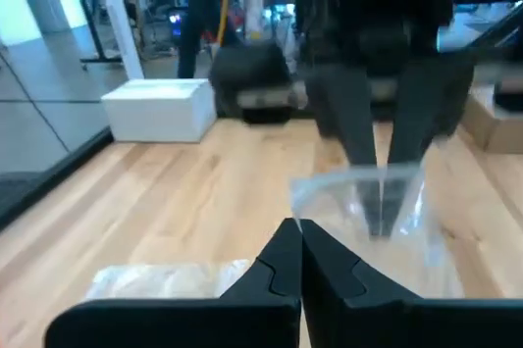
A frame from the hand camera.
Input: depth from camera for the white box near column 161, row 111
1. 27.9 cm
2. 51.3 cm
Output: 2
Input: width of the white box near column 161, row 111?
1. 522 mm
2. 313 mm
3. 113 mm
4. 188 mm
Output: 3
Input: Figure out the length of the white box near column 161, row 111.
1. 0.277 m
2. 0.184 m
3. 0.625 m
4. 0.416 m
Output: 2
